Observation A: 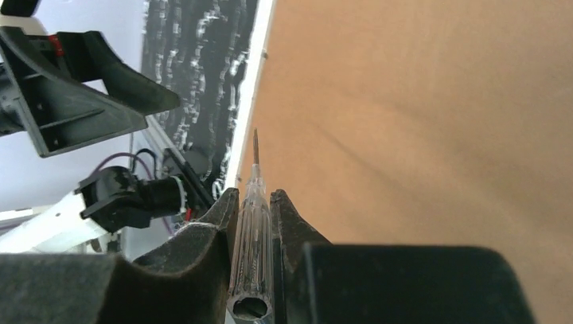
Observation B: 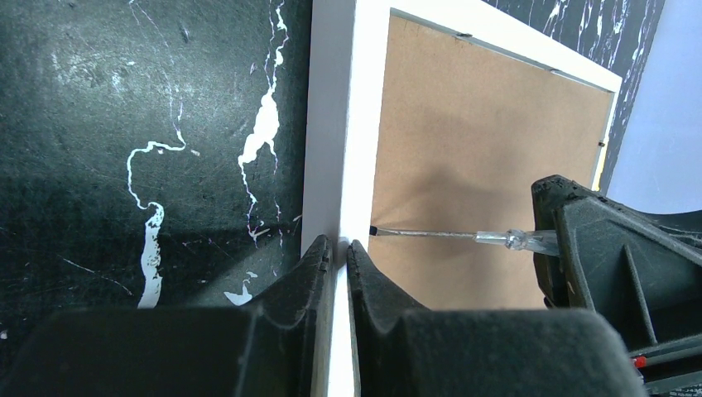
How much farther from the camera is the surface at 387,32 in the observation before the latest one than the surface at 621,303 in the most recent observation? 6.7 cm.
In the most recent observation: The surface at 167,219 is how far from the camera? About 12.0 cm.
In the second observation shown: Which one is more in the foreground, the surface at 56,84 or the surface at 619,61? The surface at 56,84.
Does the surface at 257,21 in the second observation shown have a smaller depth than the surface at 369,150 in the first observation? Yes.
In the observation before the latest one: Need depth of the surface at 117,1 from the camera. About 62.9 cm.
